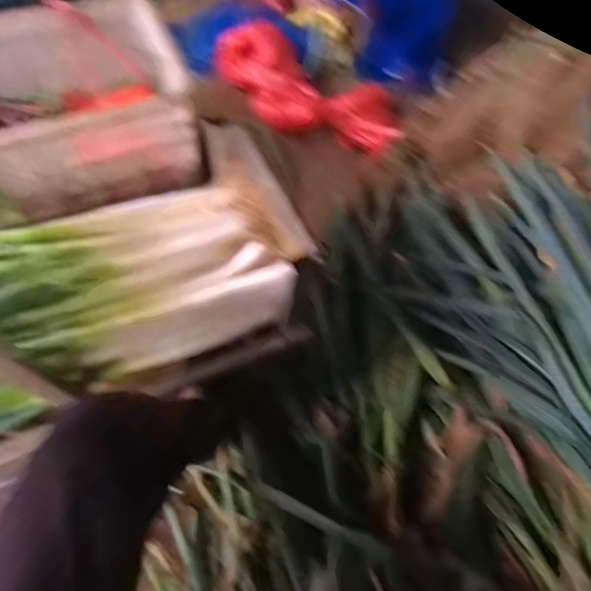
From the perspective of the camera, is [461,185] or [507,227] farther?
[461,185]

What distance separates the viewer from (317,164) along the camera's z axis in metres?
1.060

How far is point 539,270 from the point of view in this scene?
0.667 meters

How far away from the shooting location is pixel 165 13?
132.4 centimetres

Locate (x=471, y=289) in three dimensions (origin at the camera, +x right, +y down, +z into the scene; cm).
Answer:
(30.2, -1.0, 72.3)

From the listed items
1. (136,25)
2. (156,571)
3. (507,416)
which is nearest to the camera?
(156,571)

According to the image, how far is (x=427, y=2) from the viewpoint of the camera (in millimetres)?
1198

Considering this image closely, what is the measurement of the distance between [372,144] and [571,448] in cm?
76.4

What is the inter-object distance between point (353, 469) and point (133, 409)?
0.417 metres

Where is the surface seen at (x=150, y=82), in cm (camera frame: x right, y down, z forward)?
(-34.1, -50.1, 98.7)

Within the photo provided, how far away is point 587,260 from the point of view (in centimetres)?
62.1

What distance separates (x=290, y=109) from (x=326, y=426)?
80.5cm

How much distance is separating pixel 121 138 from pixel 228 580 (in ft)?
2.395

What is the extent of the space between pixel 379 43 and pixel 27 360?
1154mm

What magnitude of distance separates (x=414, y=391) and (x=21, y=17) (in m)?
1.021

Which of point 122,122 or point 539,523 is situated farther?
point 122,122

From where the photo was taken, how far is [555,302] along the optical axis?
0.651 m

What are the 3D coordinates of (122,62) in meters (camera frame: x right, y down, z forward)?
(-0.384, -0.518, 0.934)

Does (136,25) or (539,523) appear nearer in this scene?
(539,523)

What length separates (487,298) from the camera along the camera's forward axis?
2.301 feet

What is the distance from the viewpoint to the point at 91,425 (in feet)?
1.115

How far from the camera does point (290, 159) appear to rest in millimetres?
1081

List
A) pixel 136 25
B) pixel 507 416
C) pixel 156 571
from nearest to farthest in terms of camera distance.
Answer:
1. pixel 156 571
2. pixel 507 416
3. pixel 136 25
